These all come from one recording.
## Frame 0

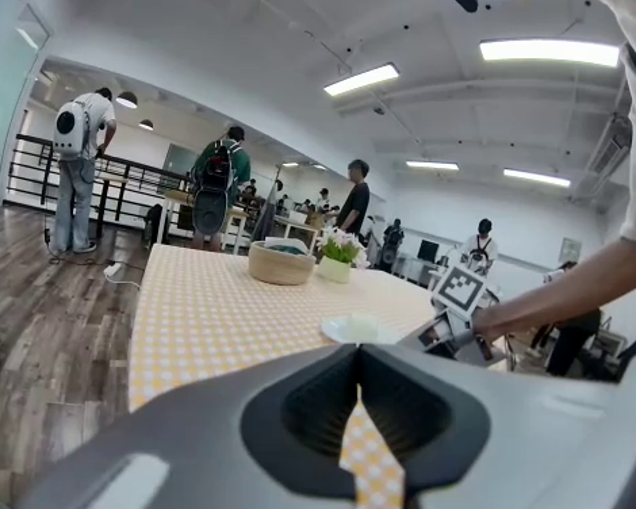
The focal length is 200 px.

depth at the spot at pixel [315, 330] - 0.4m
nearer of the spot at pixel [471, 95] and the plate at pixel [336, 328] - the plate at pixel [336, 328]
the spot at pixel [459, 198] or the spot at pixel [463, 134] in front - the spot at pixel [463, 134]
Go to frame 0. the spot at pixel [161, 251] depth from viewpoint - 0.5m
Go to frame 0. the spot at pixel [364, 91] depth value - 3.0m
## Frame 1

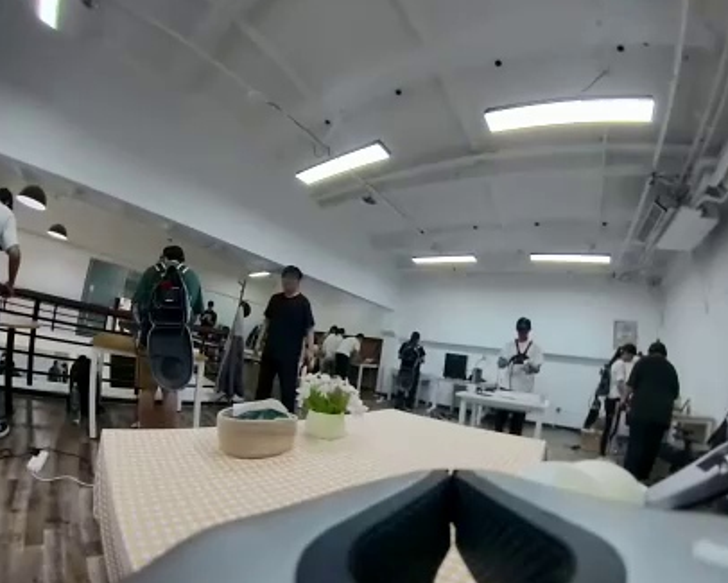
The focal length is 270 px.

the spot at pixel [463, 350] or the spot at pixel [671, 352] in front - the spot at pixel [671, 352]
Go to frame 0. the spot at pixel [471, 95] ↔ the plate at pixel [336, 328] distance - 3.4m
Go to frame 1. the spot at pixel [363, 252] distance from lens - 5.5m
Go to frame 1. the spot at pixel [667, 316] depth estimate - 2.8m
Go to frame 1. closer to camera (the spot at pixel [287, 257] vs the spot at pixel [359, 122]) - the spot at pixel [359, 122]
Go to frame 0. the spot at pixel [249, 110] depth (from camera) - 2.9m
